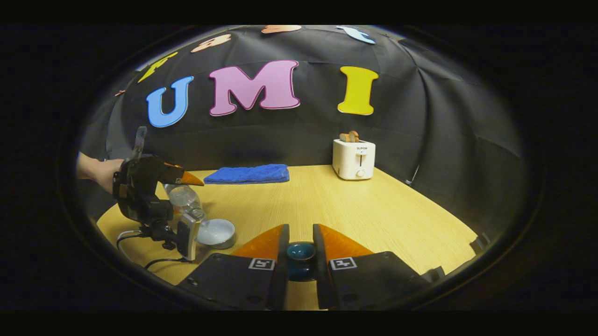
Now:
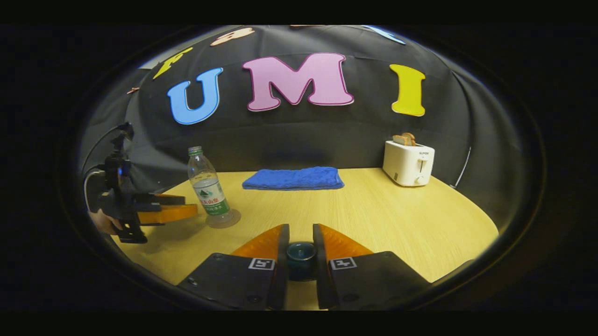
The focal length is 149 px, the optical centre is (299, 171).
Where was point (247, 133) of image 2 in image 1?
[209, 135]
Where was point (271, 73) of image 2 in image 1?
[231, 82]
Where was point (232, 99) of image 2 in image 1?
[198, 104]
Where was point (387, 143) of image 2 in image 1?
[334, 141]
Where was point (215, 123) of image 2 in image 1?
[183, 126]
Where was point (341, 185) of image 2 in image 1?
[286, 178]
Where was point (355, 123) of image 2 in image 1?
[302, 124]
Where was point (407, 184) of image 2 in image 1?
[349, 178]
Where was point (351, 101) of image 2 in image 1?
[297, 104]
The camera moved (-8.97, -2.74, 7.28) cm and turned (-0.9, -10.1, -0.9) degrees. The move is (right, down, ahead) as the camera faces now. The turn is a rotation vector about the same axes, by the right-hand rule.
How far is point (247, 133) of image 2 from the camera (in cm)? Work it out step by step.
Match in image 1: (209, 135)
Lens distortion: too large to triangulate
Depth: about 55.4 cm
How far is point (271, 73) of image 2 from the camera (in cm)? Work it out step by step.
Match in image 1: (231, 82)
Lens distortion: too large to triangulate
Depth: about 42.6 cm
